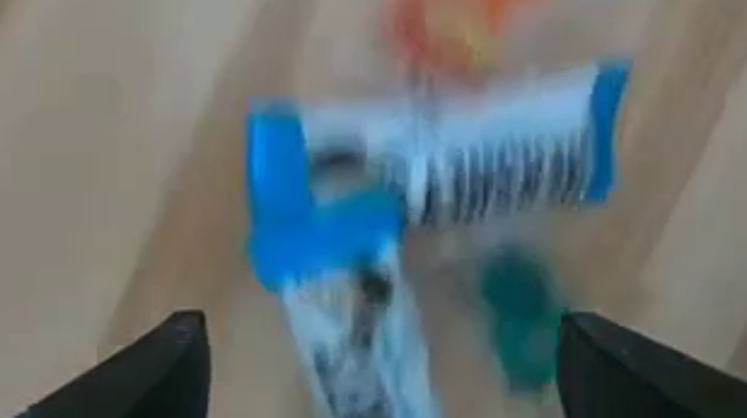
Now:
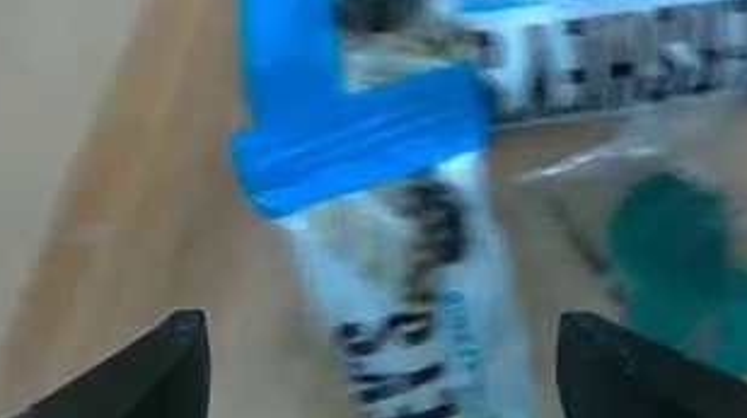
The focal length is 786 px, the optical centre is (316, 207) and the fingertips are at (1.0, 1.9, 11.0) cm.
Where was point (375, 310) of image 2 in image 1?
[336, 342]
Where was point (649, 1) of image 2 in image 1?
[493, 146]
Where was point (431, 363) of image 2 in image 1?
[371, 374]
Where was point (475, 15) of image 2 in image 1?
[392, 149]
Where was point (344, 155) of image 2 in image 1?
[316, 246]
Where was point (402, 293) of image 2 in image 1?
[352, 330]
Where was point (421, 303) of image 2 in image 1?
[365, 336]
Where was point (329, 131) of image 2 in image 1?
[306, 230]
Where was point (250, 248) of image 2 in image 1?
[252, 302]
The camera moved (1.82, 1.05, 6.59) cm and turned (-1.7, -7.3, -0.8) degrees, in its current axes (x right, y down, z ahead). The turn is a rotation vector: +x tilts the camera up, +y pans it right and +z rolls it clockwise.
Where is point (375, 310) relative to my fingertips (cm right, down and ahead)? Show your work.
Same point in image 1: (336, 342)
Lens distortion: small
Corrected for the turn = (336, 342) rotated by (1.7, 7.3, 0.8) degrees = (435, 320)
Parallax in x = 435 - 375 = 60 px
Pixels from centre = 435 - 316 = 119 px
Depth = (focal length × move right - pixels from centre × move ahead) / parallax = (786 × 1.82 - 119 × 6.59) / 60 = (1430.52 - 784.21) / 60 = 646.31 / 60 = 10.8 cm
Right of the camera = (x - centre x) × depth / focal length = (375 - 316) × 10.8 / 786 = 0.8 cm
Down from the camera = (y - centre y) × depth / focal length = (310 - 207) × 10.8 / 786 = 1.4 cm
From the fingertips = (right, down, depth) - fingertips = (0.8, 1.4, 10.8) - (1.0, 1.9, 11.0) = (-0.2, -0.5, -0.2) cm
Between the fingers? yes
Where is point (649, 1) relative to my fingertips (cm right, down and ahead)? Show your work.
Same point in image 1: (493, 146)
Lens distortion: small
Corrected for the turn = (493, 146) rotated by (1.7, 7.3, 0.8) degrees = (604, 123)
Parallax in y = 123 - 1 = 122 px
Pixels from centre = 123 - 207 = -84 px
Depth = (focal length × move down - pixels from centre × move ahead) / parallax = (786 × 1.05 - (-84) × 6.59) / 122 = (825.3 - (-553.56)) / 122 = 1378.86 / 122 = 11.3 cm
Right of the camera = (x - centre x) × depth / focal length = (649 - 316) × 11.3 / 786 = 4.8 cm
Down from the camera = (y - centre y) × depth / focal length = (1 - 207) × 11.3 / 786 = -3.0 cm
From the fingertips = (right, down, depth) - fingertips = (4.8, -3.0, 11.3) - (1.0, 1.9, 11.0) = (3.8, -4.9, 0.3) cm
Between the fingers? no
